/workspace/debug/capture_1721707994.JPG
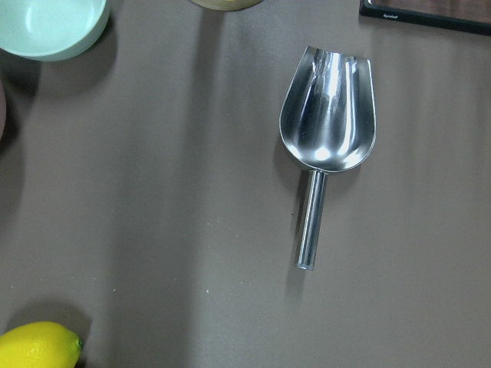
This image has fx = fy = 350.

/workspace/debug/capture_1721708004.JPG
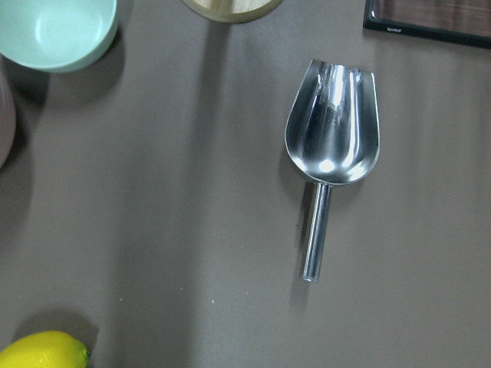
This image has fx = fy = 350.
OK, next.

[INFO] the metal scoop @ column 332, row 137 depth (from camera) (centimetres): 36.6
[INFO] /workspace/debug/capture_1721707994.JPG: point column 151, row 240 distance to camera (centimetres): 37.5
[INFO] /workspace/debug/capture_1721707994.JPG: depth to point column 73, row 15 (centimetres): 38.3
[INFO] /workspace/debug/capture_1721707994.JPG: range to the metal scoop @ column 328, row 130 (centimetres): 35.9
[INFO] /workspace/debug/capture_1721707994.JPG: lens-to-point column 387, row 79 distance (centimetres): 39.4
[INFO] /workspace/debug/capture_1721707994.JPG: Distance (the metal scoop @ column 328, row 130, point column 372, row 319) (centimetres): 20.5
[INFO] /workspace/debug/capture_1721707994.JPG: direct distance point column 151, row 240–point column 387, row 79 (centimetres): 31.2
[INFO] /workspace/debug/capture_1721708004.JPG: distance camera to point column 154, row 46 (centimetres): 39.8
